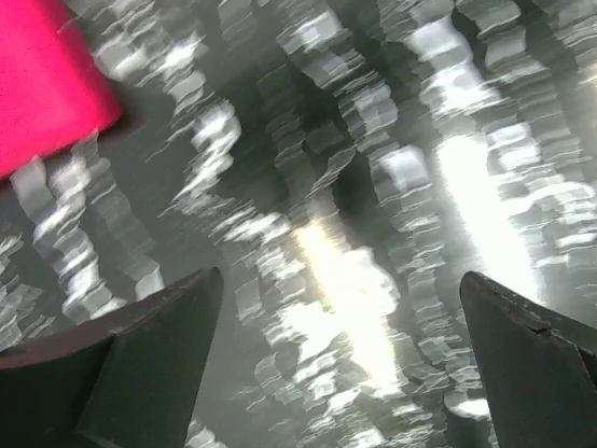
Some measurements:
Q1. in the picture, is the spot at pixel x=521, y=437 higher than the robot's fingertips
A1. No.

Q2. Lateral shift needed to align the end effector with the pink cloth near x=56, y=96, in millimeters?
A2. Around 174 millimeters left.

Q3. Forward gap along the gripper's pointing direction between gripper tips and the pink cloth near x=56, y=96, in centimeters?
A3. About 14.0 centimeters.

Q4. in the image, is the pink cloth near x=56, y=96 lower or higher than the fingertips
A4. In the image, the pink cloth near x=56, y=96 appears higher than the fingertips.

